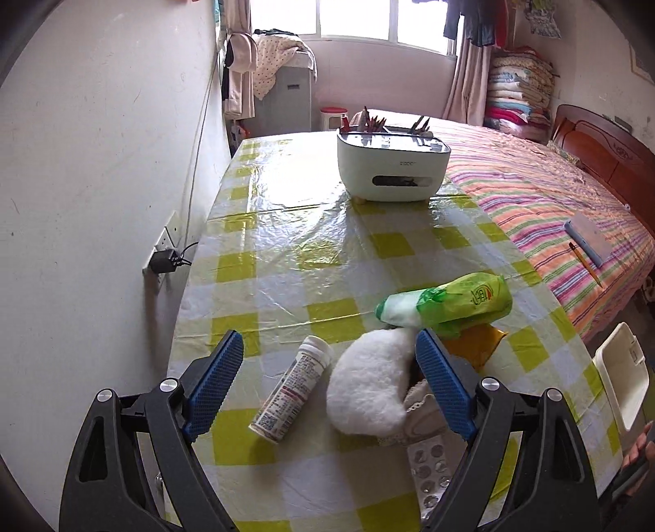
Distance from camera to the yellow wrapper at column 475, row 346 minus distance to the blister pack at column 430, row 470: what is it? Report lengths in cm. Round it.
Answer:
5
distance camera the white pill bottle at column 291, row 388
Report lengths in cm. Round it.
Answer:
19
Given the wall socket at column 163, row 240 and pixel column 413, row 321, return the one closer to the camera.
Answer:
pixel column 413, row 321
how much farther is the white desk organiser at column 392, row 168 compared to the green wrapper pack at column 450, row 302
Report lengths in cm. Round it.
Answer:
20
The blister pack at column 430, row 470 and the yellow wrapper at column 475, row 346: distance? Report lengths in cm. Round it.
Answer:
12
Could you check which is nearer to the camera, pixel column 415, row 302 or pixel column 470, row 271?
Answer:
pixel column 415, row 302
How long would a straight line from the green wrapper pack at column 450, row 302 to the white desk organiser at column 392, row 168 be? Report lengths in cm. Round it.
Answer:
28
